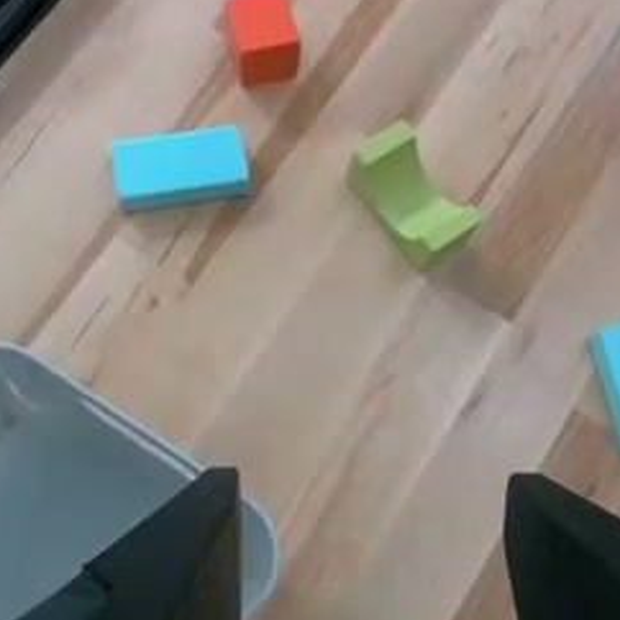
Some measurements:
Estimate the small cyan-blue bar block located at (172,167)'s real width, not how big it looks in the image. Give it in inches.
Somewhere near 1.2 in.
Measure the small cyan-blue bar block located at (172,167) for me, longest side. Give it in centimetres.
Looks like 6.2 cm.
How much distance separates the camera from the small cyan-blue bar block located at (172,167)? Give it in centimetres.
Roughly 38.2 cm.
